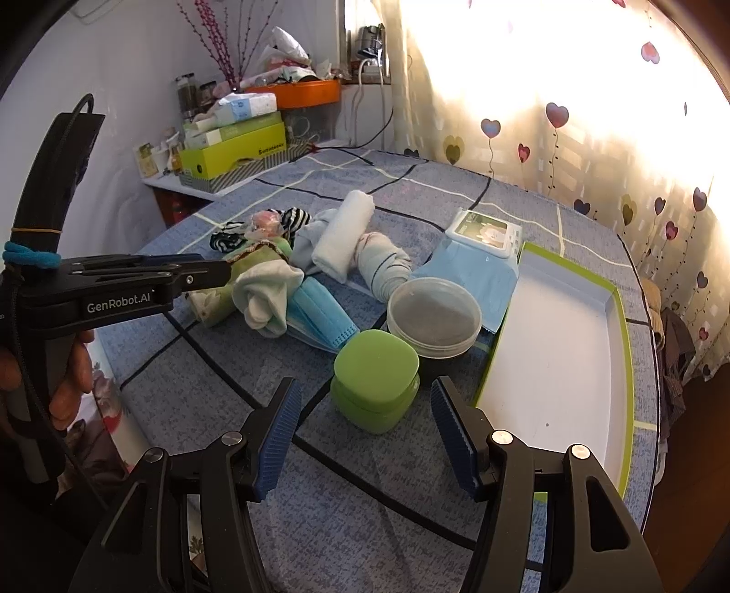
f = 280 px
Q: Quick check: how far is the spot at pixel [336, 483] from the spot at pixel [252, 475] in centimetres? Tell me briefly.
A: The distance is about 12.6 centimeters.
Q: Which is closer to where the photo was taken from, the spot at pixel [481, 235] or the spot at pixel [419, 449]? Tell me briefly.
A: Going with the spot at pixel [419, 449].
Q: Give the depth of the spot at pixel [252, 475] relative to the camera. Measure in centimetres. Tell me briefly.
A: The depth is 6.2 centimeters.
